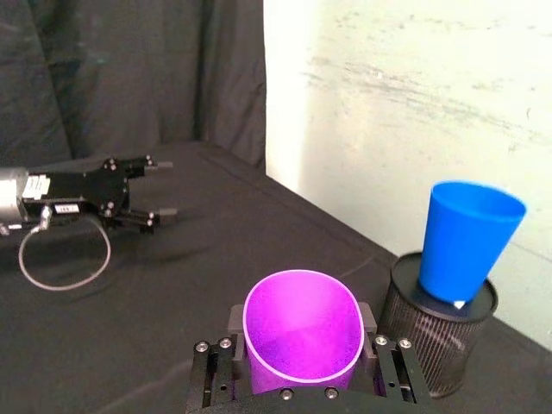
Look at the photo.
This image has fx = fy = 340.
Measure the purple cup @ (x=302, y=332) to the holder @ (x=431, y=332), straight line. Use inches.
The distance is about 5.7in.
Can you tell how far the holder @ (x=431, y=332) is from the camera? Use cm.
Roughly 26.3cm.
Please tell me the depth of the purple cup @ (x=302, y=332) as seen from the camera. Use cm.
Somewhere near 17.3cm.
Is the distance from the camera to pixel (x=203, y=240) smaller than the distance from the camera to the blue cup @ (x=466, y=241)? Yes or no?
No
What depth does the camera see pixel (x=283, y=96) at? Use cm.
Its depth is about 106.5cm.
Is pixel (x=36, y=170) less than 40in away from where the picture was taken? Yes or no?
Yes
